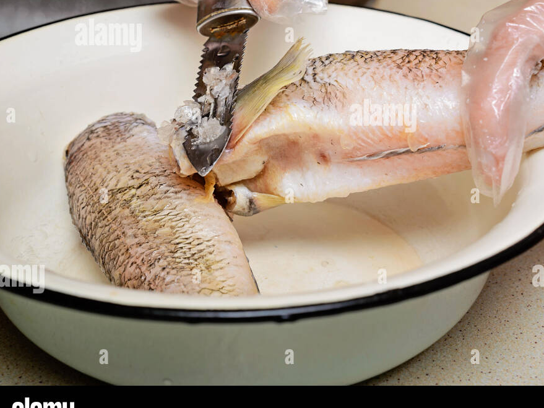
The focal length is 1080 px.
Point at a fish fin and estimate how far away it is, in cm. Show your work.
Location: (268, 88)
Opposite edges: (229, 145), (307, 44)
Size in the image = √((307 − 229)² + (145 − 44)²) = 128 px
Actual size ≈ 6.4 cm
Distance from the camera = focal length × actual size / size in the image = 1080 × 6.4 / 128 = 54.0 cm
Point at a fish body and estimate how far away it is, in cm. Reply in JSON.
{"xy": [366, 123], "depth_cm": 55.7}
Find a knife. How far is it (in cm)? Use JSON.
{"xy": [220, 44], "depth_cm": 58.6}
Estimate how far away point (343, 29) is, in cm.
65.6
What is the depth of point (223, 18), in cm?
60.5
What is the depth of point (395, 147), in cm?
56.1
